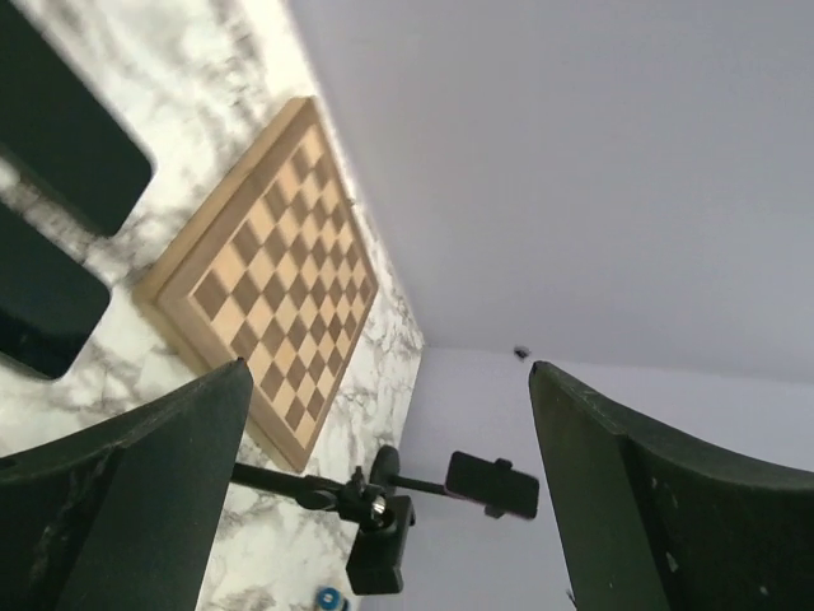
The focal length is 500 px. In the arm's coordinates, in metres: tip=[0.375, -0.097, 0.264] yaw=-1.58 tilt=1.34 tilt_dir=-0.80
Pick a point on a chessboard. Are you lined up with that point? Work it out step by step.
Chessboard: pixel (267, 283)
Where the gripper would land if lowered straight down: left of the picture
Gap right in the picture ≈ 0.259 m
Gap up in the picture ≈ 0.007 m
Picture right, in the arm's axes = (cos(yaw), sin(yaw)) = (cos(-1.58), sin(-1.58)) = (-0.009, -1.000)
Picture up, in the arm's axes = (-sin(yaw), cos(yaw)) = (1.000, -0.009)
Move = gap right · picture right + gap up · picture up = 0.259 · (-0.009, -1.000) + 0.007 · (1.000, -0.009) = (0.005, -0.259) m
Target = tip + move = (0.375, -0.097) + (0.005, -0.259) = (0.380, -0.356) m
Length of the move = √(0.005² + (-0.259)²) = 0.259 m
Lined up (within 0.02 m)? 0.259 ≥ 0.02, so no
